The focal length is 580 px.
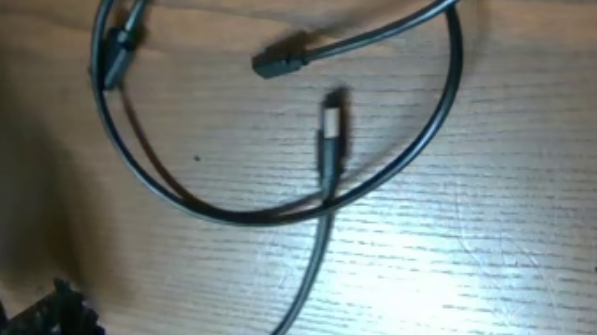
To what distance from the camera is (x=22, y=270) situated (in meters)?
0.33

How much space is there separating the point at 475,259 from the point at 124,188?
169 mm

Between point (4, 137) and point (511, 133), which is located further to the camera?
point (4, 137)

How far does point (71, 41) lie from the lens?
0.893ft

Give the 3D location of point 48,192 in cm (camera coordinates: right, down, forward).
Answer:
(-12.9, 1.2, 30.7)

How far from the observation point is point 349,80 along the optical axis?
23.3 cm

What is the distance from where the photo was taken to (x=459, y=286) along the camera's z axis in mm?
246

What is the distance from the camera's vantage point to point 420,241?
0.24 m

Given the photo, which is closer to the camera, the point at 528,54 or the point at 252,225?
the point at 528,54

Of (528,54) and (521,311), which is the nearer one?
(528,54)

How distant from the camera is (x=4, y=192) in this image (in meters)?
0.32

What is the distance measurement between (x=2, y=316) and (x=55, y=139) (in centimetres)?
11.5

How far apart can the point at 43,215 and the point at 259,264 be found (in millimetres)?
123

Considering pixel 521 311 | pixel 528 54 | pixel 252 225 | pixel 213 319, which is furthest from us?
pixel 213 319

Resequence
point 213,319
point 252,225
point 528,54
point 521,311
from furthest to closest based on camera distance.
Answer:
point 213,319, point 252,225, point 521,311, point 528,54

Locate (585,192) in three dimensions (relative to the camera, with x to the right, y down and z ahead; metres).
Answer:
(0.110, 0.009, 0.216)

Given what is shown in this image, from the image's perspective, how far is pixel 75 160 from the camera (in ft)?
0.96

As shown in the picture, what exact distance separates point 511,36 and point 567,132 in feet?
0.14

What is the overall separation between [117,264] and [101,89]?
9.4 centimetres

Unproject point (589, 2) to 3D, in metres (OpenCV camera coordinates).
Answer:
(0.103, -0.058, 0.193)

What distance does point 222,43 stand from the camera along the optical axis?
246mm

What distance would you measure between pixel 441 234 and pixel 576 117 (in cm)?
7.2

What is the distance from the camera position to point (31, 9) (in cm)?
27.4
